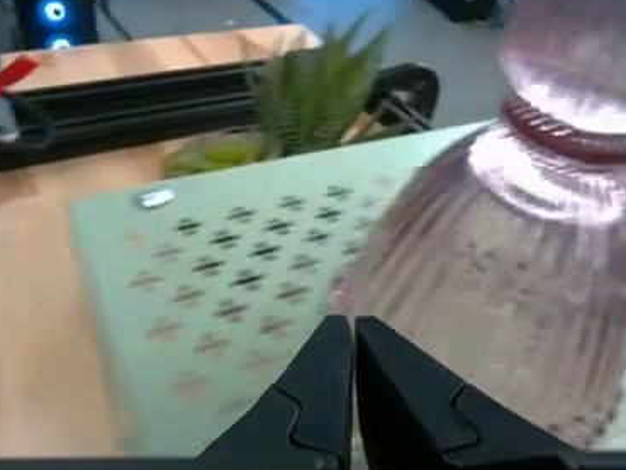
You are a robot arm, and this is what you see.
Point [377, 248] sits 14.2 cm from the camera.
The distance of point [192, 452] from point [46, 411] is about 18.1 cm.
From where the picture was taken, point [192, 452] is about 10.1 cm away.
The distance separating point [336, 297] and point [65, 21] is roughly 191.5 cm.
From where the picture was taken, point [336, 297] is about 13.6 cm away.
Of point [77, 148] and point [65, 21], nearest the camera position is point [77, 148].
